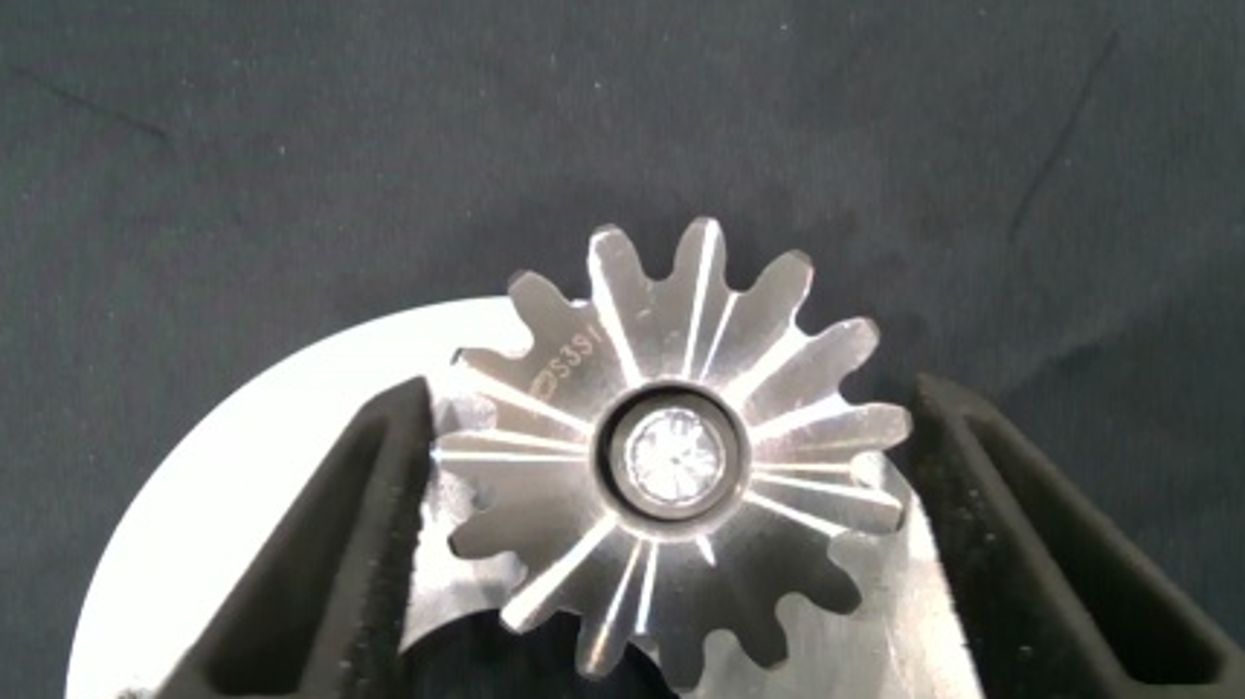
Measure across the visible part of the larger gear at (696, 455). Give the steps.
Physical size ≈ 5.0 cm
Edges: (436, 455), (880, 455)
Size in the image = 880 − 436 = 444 px
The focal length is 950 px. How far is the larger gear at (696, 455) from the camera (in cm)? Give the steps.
Distance = focal length × physical size / size in the image = 950 × 5.0 / 444 = 10.7 cm
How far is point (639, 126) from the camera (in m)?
0.133
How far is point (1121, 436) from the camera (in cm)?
13.5
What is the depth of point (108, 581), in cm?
12.9
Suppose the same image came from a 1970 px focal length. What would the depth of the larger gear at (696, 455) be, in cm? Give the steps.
Distance = focal length × physical size / size in the image = 1970 × 5.0 / 444 = 22.2 cm
